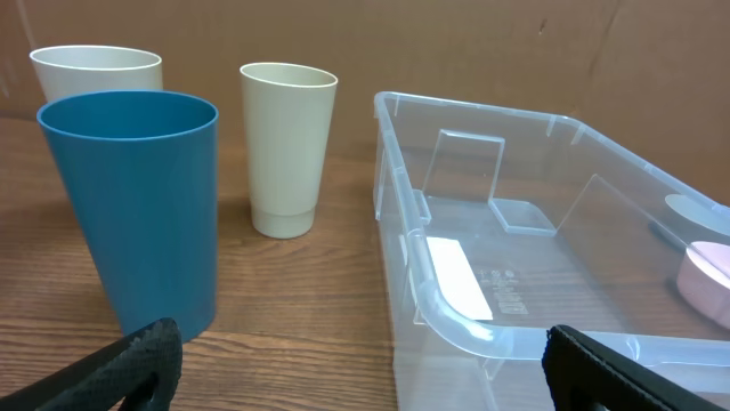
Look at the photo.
> Are the gripper fingertips closer than 600 millimetres to the container at pixel (533, 241)?
yes
